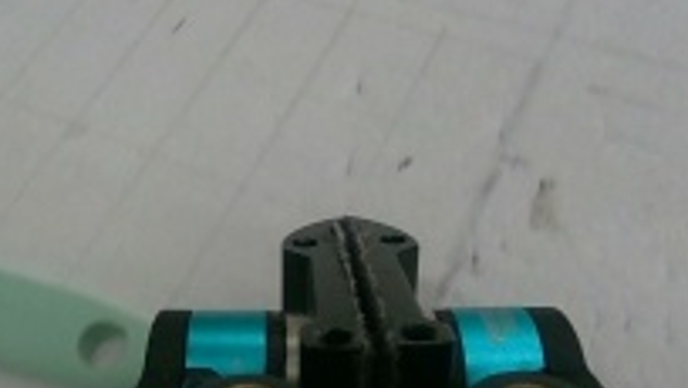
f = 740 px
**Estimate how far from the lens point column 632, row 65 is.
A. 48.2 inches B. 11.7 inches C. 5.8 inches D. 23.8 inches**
C

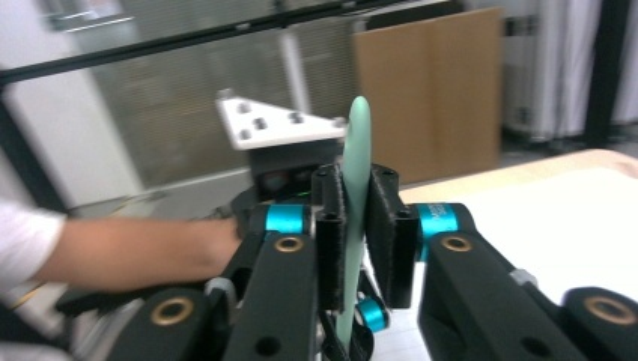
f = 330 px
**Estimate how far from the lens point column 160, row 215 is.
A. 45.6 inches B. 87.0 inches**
B

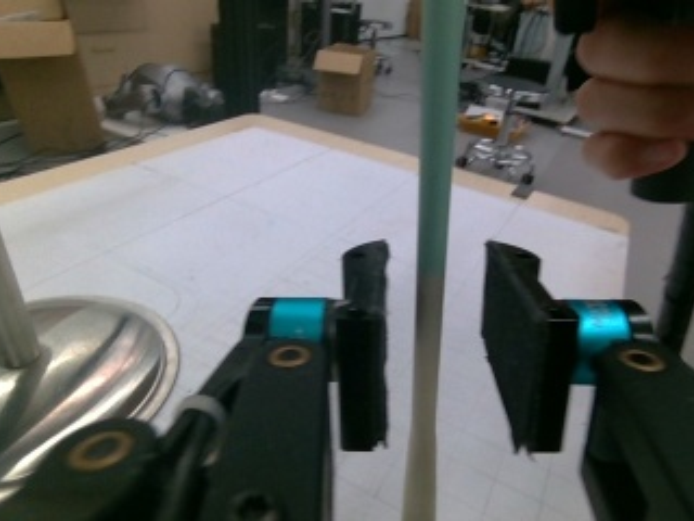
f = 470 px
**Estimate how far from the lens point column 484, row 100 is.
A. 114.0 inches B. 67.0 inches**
A

